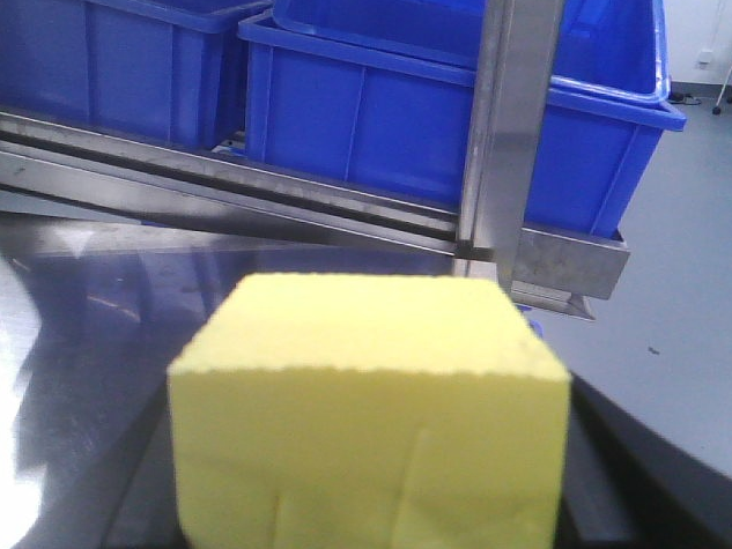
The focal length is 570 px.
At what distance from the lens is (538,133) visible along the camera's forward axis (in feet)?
1.78

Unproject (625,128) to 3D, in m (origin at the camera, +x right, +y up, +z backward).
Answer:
(0.270, 0.152, -0.596)

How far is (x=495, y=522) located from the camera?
0.272 feet

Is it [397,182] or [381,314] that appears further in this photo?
[397,182]

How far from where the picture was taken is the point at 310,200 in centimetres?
66.3

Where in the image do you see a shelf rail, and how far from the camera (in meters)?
[230,187], 0.662 meters

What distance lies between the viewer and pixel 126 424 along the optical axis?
380 millimetres

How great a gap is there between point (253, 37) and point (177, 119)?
0.14 m

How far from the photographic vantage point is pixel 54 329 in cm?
46.2

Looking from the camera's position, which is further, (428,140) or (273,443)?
(428,140)

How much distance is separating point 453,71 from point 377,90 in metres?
0.09

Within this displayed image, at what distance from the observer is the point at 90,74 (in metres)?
0.65

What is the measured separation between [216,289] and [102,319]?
98mm

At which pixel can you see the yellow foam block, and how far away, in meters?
[368,400], 0.075 meters

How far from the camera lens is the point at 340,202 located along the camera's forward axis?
2.143 ft

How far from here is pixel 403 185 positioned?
664 millimetres

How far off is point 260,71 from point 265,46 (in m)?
0.03

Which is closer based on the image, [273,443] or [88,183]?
[273,443]

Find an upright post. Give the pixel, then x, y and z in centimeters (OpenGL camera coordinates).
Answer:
(512, 123), at (14.0, 14.5, -54.2)

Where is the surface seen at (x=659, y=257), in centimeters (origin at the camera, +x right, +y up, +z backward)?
(120.8, 7.2, -236.8)
